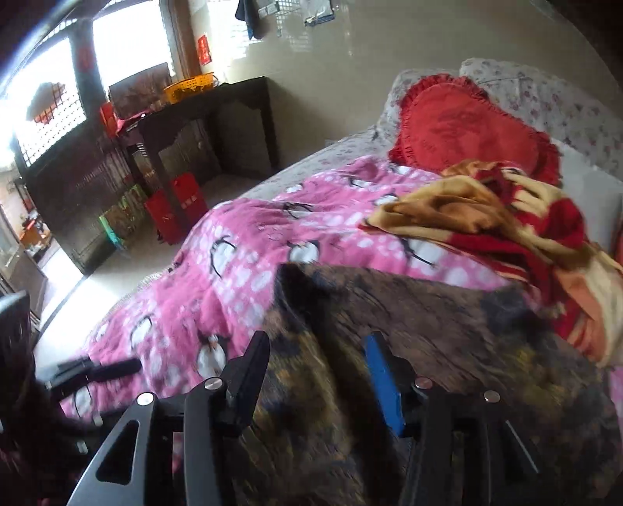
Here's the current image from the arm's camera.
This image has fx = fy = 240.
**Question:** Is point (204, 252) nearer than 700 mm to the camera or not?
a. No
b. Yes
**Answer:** b. Yes

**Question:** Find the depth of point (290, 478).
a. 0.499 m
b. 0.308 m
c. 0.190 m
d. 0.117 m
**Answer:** d. 0.117 m

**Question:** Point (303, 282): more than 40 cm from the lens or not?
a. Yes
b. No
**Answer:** b. No

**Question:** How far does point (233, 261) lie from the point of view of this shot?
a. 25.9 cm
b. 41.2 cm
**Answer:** a. 25.9 cm

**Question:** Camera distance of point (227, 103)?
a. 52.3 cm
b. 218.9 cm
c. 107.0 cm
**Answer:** c. 107.0 cm

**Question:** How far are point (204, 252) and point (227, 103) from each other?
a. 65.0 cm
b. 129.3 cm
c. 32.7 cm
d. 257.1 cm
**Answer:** b. 129.3 cm

